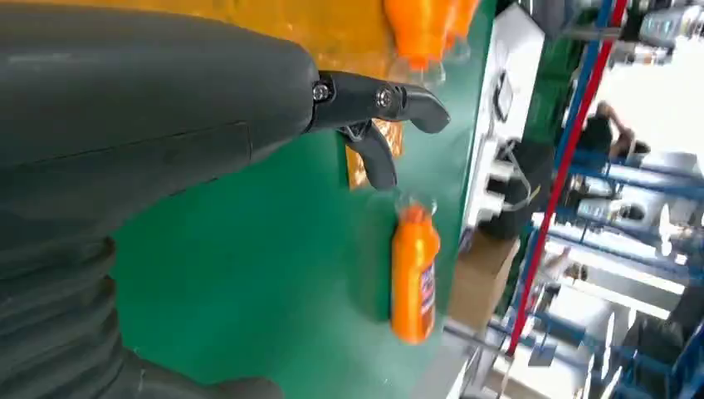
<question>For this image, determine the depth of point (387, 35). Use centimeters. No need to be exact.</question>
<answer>40 centimeters</answer>
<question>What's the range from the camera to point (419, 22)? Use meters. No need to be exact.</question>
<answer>0.36 meters</answer>
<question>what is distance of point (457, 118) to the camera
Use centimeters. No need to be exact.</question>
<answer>68 centimeters</answer>
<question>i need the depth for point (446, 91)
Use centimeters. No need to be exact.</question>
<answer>60 centimeters</answer>
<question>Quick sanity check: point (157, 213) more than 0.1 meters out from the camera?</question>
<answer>yes</answer>
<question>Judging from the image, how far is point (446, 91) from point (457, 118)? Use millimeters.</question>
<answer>94 millimeters</answer>
